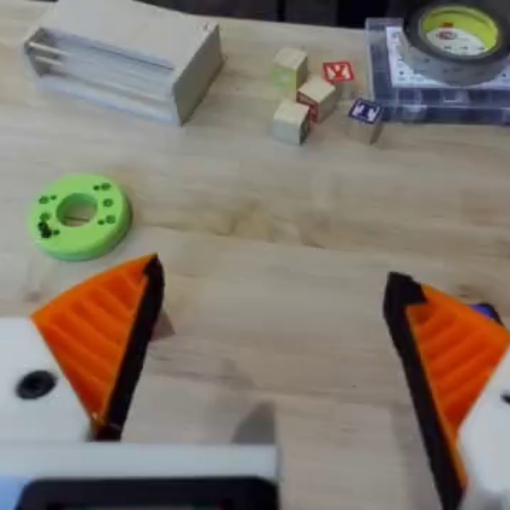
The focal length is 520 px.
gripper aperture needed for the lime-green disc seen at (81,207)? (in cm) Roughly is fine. 9 centimeters
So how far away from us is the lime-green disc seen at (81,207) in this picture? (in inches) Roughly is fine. 19 inches
